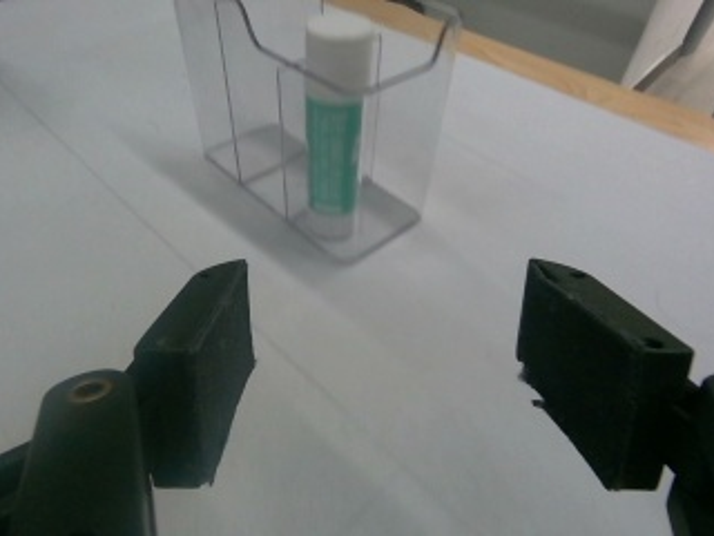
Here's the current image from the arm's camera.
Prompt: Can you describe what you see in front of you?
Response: A clear plastic holder with dividers stands on a pale surface, and a white and green glue stick is upright inside it. Two dark gripper fingers are open in the foreground, with nothing between them. A strip of wood runs along the far edge of the surface.

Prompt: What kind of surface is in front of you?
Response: A white tabletop with a wooden edge

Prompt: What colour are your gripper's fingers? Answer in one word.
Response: Black

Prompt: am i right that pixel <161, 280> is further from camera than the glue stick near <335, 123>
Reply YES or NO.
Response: YES

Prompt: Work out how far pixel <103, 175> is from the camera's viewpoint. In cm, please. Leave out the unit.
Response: 27.1

